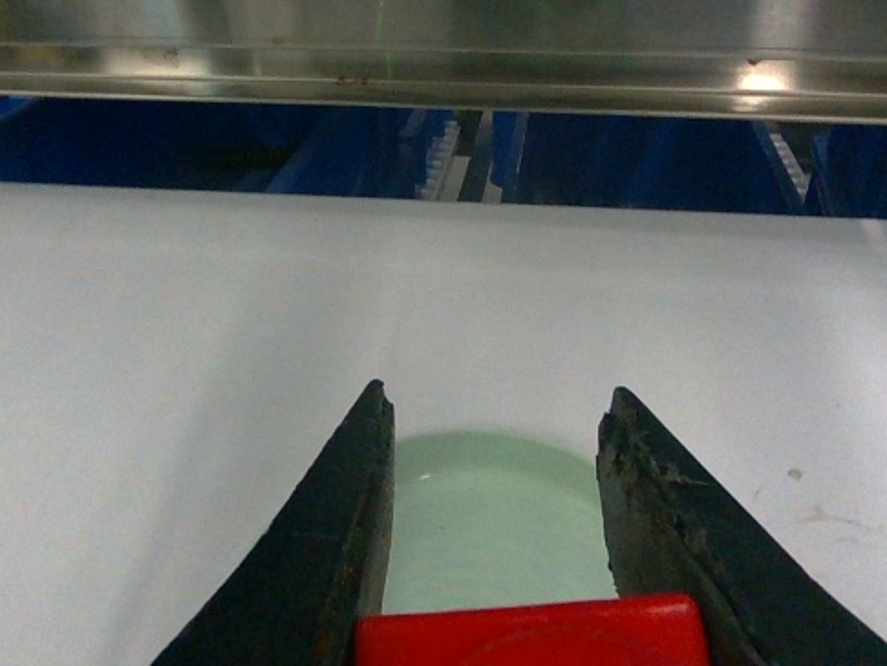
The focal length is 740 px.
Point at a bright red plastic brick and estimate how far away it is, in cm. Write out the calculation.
Pixel: (534, 632)
Edge pixels: (359, 630), (703, 630)
Span in pixels = 703 - 359 = 344 px
Real span ≈ 3.3 cm
Distance = focal length · real span / span in pixels = 740 · 3.3 / 344 = 7.1 cm
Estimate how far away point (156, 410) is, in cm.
36.3
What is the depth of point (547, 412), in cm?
34.9
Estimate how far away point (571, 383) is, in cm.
36.2
